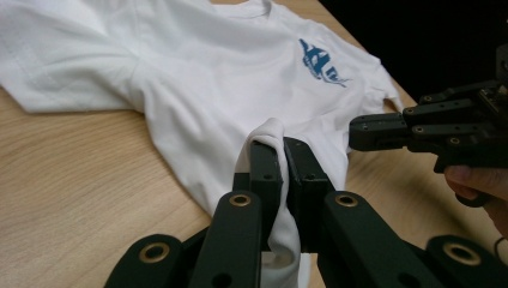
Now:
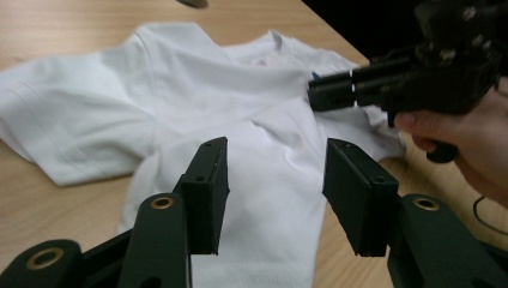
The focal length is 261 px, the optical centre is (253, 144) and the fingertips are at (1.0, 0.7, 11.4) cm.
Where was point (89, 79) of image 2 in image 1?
[62, 7]
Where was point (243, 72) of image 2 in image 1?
[232, 28]
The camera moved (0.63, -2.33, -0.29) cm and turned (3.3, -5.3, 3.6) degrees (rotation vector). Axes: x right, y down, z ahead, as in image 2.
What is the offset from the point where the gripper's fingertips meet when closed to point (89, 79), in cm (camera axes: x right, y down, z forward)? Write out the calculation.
In image 1: (62, 7)
Lens distortion: small
With the camera's turn undone = (62, 7) rotated by (-3.3, 5.3, -3.6) degrees = (94, 43)
Disparity in y = 43 - 79 = -36 px
Pixels from centre = 43 - 144 = -101 px
Depth = (focal length * move down - pixels from centre * move ahead) / disparity = (261 * (-2.33) - (-101) * (-0.29)) / (-36) = (-608.13 - 29.29) / (-36) = -637.42 / (-36) = 17.7 cm
Right of the camera ~ -11.3 cm
Down from the camera ~ -4.4 cm
Offset = (right, down, depth) - fingertips = (-11.3, -4.4, 17.7) - (1.0, 0.7, 11.4) = (-12.3, -5.1, 6.3) cm
If I closed now, would that point be between the fingertips? no
